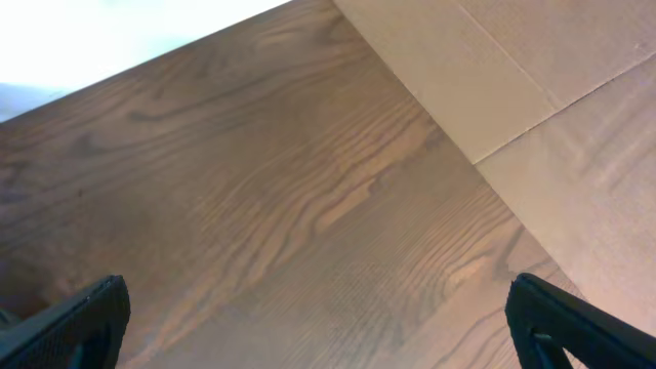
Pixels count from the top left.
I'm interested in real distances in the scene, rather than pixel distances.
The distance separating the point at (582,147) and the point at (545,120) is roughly 0.05 metres.
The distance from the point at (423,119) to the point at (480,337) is 0.33 metres.
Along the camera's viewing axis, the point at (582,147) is 0.38 metres out.
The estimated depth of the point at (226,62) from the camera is 0.51 metres.
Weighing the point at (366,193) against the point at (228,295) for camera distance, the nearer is the point at (228,295).
